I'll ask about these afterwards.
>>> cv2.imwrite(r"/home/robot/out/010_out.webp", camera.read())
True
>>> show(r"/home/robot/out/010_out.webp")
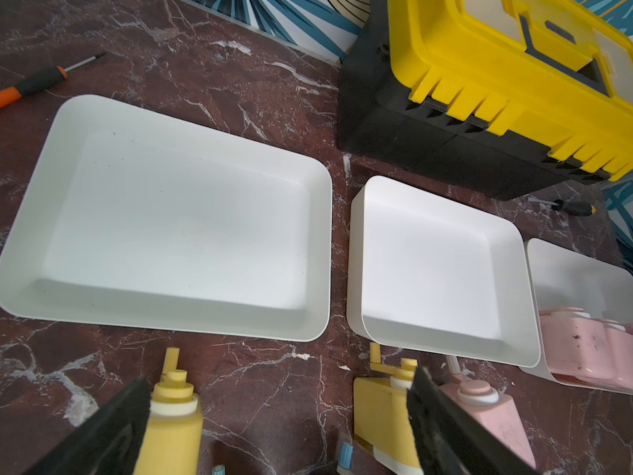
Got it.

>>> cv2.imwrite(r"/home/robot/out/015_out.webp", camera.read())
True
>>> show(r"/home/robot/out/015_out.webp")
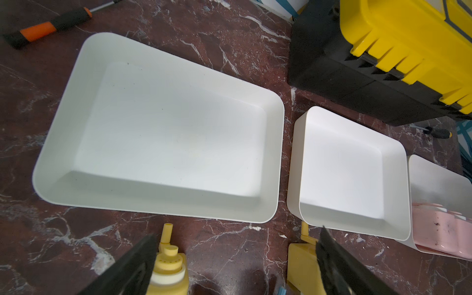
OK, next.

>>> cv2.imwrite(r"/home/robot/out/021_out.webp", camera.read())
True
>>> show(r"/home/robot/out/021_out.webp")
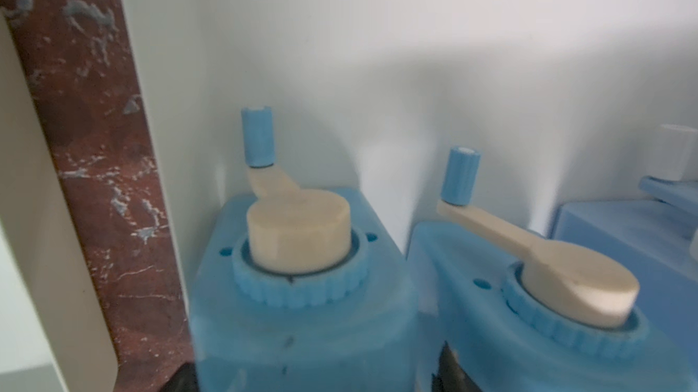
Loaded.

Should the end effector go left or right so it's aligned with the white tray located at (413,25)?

right

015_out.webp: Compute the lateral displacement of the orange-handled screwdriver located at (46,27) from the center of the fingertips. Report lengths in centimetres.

23 cm to the left

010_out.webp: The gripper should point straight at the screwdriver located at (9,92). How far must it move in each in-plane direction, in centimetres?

25 cm to the left, 9 cm up

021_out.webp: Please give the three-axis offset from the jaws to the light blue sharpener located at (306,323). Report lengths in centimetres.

0 cm to the left, 3 cm up, 1 cm back

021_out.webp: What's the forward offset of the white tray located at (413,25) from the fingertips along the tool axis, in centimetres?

8 cm

